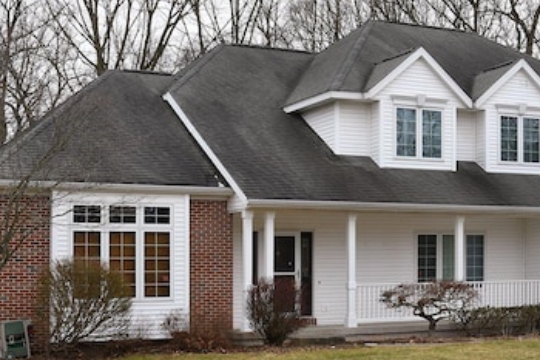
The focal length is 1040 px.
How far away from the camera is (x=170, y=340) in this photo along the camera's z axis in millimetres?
20562

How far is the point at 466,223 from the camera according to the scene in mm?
25397

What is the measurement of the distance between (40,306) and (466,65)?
1348cm

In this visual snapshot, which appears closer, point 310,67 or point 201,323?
point 201,323

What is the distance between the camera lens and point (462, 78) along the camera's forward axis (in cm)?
2673

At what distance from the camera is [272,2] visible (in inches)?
1559

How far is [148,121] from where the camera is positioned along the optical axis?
23271mm

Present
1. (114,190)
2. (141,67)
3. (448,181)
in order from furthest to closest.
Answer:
(141,67)
(448,181)
(114,190)

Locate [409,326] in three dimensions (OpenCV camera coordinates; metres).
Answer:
(3.15, 3.31, 23.30)

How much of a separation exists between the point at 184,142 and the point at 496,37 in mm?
23381

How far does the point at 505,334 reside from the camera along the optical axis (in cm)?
2277

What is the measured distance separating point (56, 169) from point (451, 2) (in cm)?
2604

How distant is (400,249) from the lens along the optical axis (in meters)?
24.9

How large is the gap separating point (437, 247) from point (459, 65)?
518 centimetres

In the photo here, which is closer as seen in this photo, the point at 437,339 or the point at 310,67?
the point at 437,339

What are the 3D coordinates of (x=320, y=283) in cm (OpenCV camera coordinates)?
(116, 238, 2391)

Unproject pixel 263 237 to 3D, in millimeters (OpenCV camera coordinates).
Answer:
(-149, 1267, 23161)

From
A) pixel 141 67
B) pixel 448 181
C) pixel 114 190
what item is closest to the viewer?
pixel 114 190

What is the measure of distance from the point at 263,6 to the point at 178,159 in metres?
18.5

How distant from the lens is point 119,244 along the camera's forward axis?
2081 cm

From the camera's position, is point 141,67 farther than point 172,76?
Yes

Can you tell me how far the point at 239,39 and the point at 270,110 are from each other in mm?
14168

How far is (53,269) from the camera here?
19766mm
